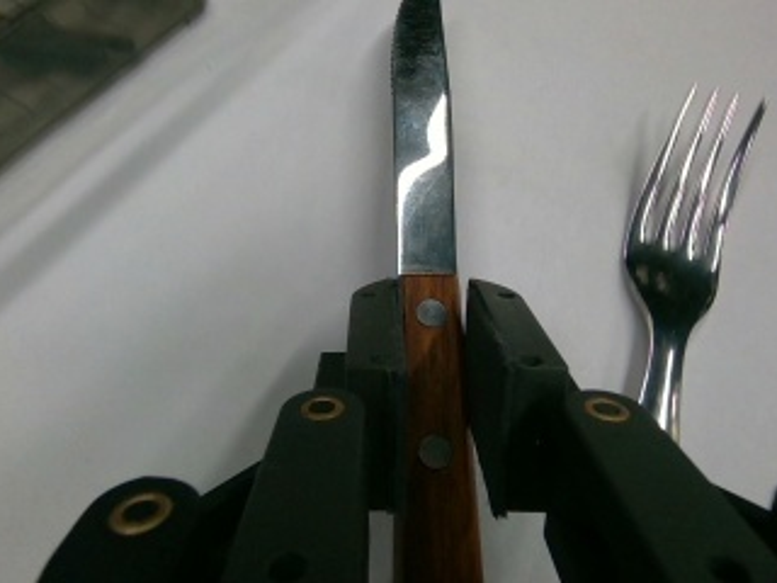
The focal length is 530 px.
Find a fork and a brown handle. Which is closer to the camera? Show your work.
Fork: at (673, 239), depth ≈ 13.7 cm
Brown handle: at (438, 557), depth ≈ 7.8 cm
Comparison: 7.8 < 13.7
Closer to the camera: brown handle
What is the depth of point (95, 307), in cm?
12.7
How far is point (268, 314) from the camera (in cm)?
12.7
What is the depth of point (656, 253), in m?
0.134
